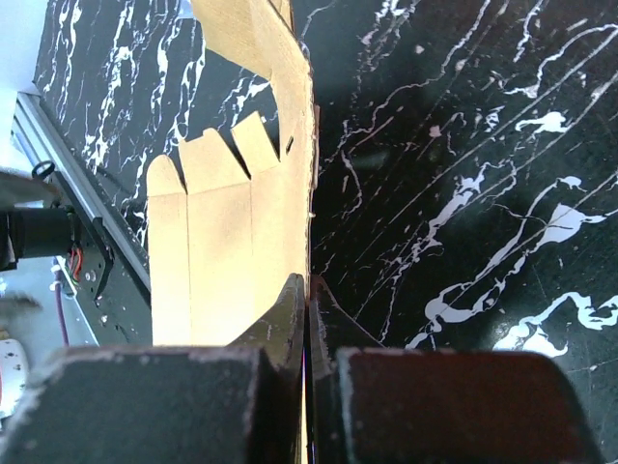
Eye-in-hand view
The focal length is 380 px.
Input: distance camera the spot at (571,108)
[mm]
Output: 173 millimeters.
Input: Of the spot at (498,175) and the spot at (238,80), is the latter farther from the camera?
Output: Yes.
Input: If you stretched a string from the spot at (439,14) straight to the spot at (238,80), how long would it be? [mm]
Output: 162 millimeters.
